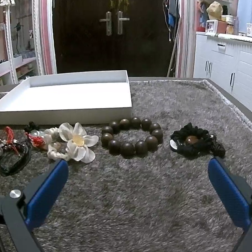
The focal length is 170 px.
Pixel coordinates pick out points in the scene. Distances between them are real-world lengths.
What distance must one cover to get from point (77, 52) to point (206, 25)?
1425mm

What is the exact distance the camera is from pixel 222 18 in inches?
45.36

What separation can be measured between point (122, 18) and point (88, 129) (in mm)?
1749

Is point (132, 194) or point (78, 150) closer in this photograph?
point (132, 194)

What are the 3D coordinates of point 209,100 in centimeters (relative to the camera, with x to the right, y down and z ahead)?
(21.1, -6.1, 38.7)

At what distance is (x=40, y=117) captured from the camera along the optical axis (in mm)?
299

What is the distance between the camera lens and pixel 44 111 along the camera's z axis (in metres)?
0.29

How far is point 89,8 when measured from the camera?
151.2 centimetres

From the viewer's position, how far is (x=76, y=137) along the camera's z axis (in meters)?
0.24

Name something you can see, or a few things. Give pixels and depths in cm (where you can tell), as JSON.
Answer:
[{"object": "black braided bracelet", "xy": [194, 144]}, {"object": "white tray", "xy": [60, 108]}, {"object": "white cabinet", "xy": [241, 65], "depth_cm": 82.7}, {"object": "grey shaggy mat", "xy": [137, 203], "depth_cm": 17.3}, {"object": "white flower hair tie", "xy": [79, 144]}, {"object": "dark wooden bead bracelet", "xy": [133, 135]}]

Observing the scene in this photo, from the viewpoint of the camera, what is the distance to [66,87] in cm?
48.0

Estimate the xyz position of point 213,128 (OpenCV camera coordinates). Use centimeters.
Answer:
(16.5, 0.7, 28.9)

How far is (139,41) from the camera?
5.690ft

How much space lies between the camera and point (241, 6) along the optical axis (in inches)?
44.28

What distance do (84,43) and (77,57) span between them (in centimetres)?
18.4

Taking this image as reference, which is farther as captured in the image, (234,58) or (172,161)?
(234,58)

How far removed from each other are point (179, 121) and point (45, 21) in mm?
1846
